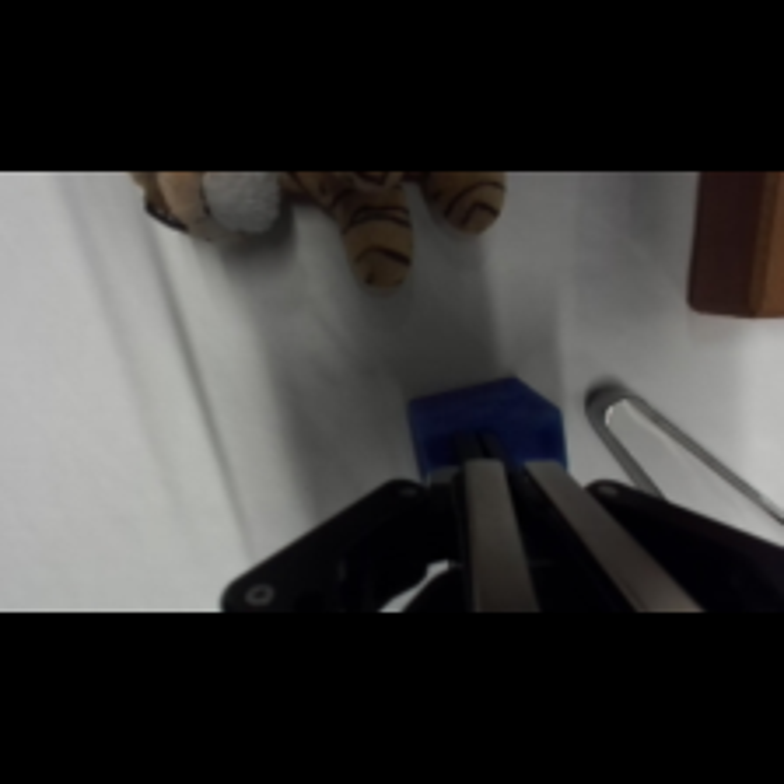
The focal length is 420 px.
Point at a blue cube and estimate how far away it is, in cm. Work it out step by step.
Position in the image: (484, 425)
Opposite edges: (412, 431), (562, 419)
Apparent span = sqrt((562 - 412)^2 + (431 - 419)^2) = 150 px
Real span: about 5.7 cm
Distance from the camera = focal length * real span / apparent span = 420 * 5.7 / 150 = 16.0 cm
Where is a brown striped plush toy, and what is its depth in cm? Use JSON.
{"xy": [376, 218], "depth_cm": 16.3}
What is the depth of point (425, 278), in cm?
19.6
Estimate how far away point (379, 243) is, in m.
0.163
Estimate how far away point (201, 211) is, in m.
0.138
